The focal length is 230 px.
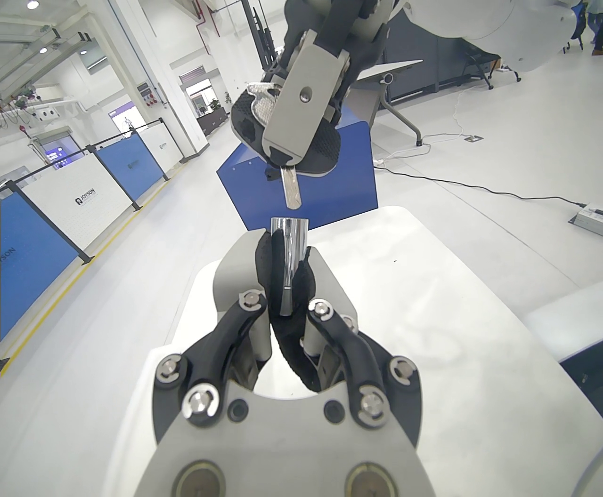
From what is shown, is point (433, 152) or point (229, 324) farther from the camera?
point (433, 152)

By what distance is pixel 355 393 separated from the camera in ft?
0.20

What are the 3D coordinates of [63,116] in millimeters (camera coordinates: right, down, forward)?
(-4699, -2843, 4284)

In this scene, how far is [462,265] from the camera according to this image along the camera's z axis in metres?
0.39

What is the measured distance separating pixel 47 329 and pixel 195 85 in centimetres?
634.3

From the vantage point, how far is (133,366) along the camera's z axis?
127.0 centimetres

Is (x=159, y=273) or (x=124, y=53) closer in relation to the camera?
(x=159, y=273)

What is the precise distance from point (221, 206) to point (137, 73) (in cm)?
411.4

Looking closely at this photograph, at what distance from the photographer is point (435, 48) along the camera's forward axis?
3.08 metres

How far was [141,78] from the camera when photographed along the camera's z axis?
14.213 feet

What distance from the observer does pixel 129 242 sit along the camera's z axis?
2851 millimetres

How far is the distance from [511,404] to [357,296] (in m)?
0.24

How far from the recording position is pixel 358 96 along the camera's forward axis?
2.16 metres

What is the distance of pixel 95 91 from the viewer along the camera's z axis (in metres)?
4.56

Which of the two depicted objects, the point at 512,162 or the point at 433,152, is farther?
the point at 433,152

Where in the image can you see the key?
(290, 190)

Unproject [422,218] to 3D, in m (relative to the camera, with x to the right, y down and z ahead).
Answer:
(0.854, -0.219, 1.419)

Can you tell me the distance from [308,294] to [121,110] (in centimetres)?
688.4
